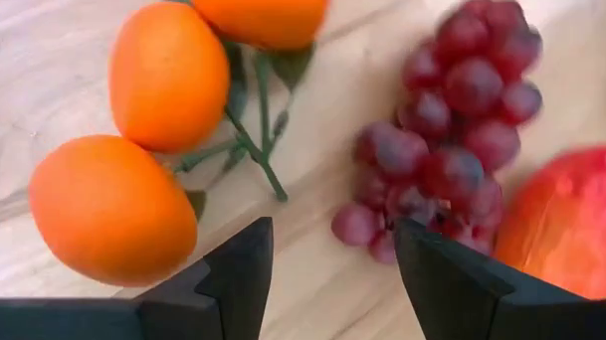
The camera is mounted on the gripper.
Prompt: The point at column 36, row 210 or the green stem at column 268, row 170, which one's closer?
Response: The point at column 36, row 210.

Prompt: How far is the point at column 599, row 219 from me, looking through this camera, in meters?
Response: About 0.134 m.

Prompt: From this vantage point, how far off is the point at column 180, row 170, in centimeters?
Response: About 12.1 cm.

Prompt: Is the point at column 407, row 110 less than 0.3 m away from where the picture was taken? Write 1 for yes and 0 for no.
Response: 1

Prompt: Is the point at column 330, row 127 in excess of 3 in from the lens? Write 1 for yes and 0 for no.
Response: 1

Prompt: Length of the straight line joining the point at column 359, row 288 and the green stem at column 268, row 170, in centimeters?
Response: About 7.2 cm.

